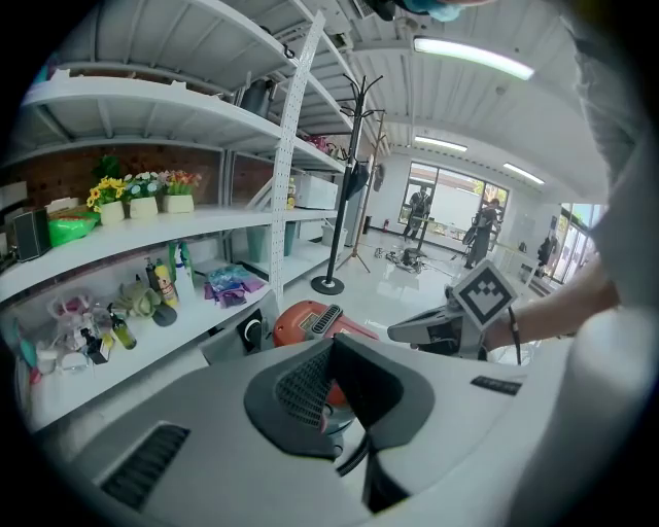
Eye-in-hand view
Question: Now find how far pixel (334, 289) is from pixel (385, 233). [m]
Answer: 4.099 meters.

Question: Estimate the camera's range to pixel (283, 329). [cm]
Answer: 32.1 centimeters.

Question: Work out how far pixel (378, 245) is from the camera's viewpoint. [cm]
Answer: 312.7 centimeters.

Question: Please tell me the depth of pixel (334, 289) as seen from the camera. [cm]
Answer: 128.4 centimeters.

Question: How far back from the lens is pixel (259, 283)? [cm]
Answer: 86.7 centimeters.

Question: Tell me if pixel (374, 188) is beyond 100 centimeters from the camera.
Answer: Yes.

